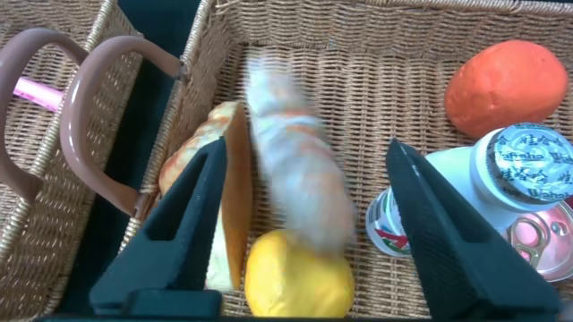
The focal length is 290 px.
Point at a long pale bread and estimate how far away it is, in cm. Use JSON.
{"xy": [226, 123], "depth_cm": 21.4}
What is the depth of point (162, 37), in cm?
32.2
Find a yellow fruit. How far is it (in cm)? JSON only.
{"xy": [299, 282], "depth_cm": 16.5}
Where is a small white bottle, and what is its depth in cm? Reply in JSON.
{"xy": [510, 173], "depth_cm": 10.1}
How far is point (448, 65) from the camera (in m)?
0.29
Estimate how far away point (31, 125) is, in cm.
29.0
